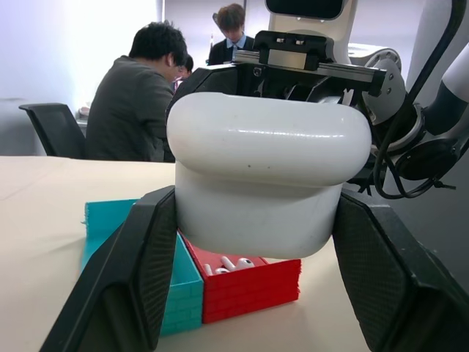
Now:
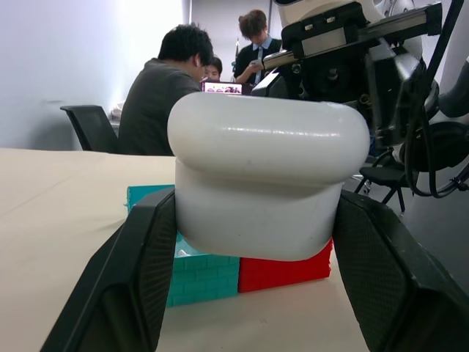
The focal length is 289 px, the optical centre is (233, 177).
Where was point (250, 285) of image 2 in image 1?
[215, 315]
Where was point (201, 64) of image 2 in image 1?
[174, 64]
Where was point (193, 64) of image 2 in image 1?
[166, 64]
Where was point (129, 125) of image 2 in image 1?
[97, 125]
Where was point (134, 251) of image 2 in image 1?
on the gripper
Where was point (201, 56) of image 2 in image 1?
[175, 55]
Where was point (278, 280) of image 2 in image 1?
[246, 307]
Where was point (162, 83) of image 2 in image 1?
[131, 82]
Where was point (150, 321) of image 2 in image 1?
on the gripper
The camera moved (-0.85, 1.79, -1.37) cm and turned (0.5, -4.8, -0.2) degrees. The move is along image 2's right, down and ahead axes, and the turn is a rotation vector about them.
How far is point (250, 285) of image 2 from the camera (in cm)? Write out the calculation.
Match in image 1: (215, 315)
Lens distortion: small
Without the rotation = (215, 315) rotated by (-0.5, 4.8, 0.2) degrees = (239, 318)
Disparity in y = 318 - 285 = 33 px
Pixels from centre = 318 - 177 = 141 px
Depth = (focal length × move down - pixels from centre × move ahead) / disparity = (289 × 1.79 - 141 × (-1.37)) / 33 = (517.31 - (-193.17)) / 33 = 710.48 / 33 = 21.5 cm
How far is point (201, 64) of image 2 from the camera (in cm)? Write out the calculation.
Match in image 1: (174, 64)
Lens distortion: small
Without the rotation = (174, 64) rotated by (-0.5, 4.8, 0.2) degrees = (199, 68)
Disparity in y = 68 - 64 = 4 px, too small to triangulate
Depth ≈ 101.6 cm
